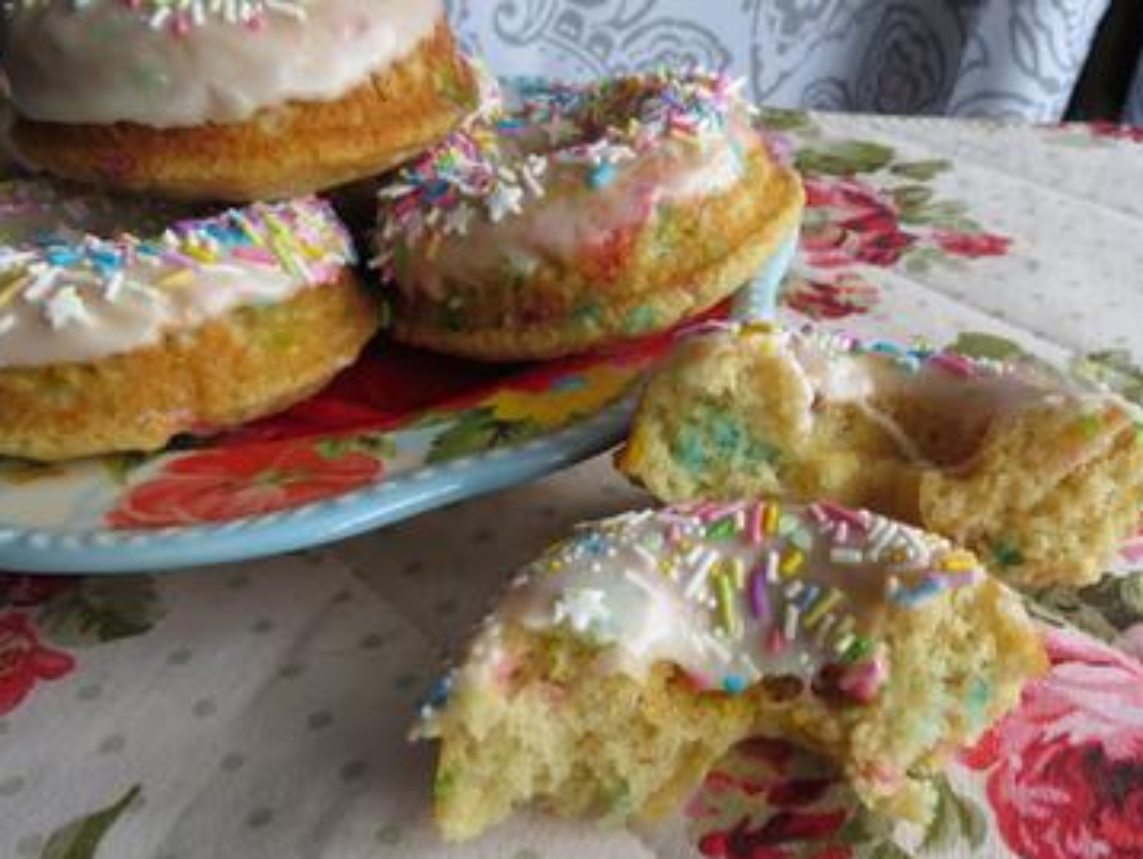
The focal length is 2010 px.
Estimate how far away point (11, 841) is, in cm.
24.9
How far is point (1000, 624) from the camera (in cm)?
24.9
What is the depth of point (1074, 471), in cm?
27.5
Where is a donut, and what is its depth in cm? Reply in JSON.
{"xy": [723, 662], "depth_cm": 24.7}
